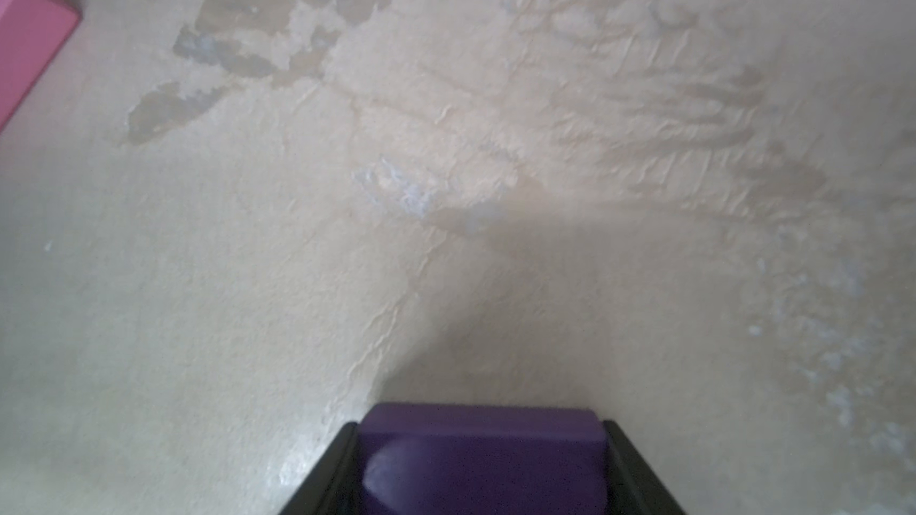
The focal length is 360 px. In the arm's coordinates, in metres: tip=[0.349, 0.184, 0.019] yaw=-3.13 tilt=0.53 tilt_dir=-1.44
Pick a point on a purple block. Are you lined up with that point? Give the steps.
Purple block: at (486, 481)
Going straight down, the gripper lands at: (487, 449)
Gap right in the image ~ 0.000 m
Gap up in the image ~ -0.001 m
Image right, in the arm's axes = (cos(yaw), sin(yaw)) = (cos(-3.13), sin(-3.13)) = (-1.000, -0.012)
Image up, in the arm's axes = (-sin(yaw), cos(yaw)) = (0.012, -1.000)
Move = gap right * image right + gap up * image up = 0.000 * (-1.000, -0.012) + (-0.001) * (0.012, -1.000) = (0.000, 0.001) m
New position = tip + move = (0.349, 0.184) + (0.000, 0.001) = (0.349, 0.185) m
Distance to move = sqrt(0.000**2 + 0.001**2) = 0.001 m
Lined up (within 0.02 m)? 0.001 < 0.02, so yes
